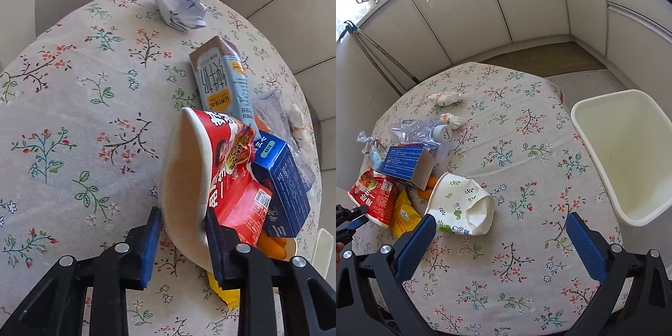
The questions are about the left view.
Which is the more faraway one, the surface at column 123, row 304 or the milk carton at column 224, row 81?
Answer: milk carton at column 224, row 81
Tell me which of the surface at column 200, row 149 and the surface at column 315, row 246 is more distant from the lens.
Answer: surface at column 315, row 246
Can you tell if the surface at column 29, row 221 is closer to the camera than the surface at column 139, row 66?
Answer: yep
